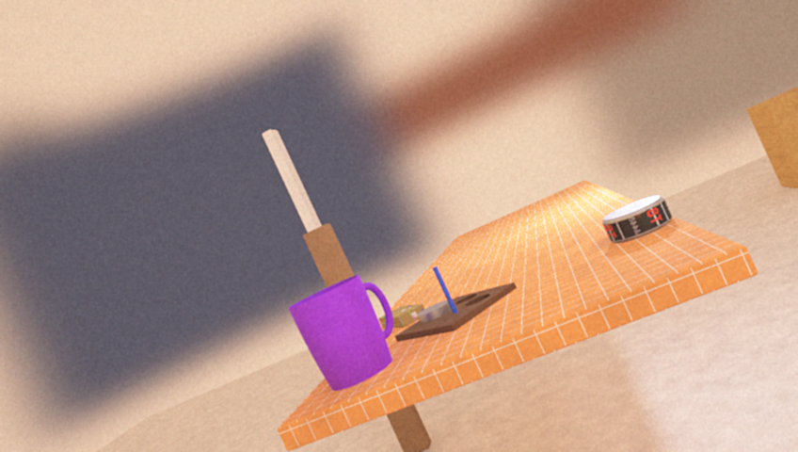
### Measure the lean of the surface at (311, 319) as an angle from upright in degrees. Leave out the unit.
1

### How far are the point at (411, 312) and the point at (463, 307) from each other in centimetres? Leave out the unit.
13.9

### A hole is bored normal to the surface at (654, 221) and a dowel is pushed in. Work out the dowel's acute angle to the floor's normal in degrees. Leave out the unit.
89

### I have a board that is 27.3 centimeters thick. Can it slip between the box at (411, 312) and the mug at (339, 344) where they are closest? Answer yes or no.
no

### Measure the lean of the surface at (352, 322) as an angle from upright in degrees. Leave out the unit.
2

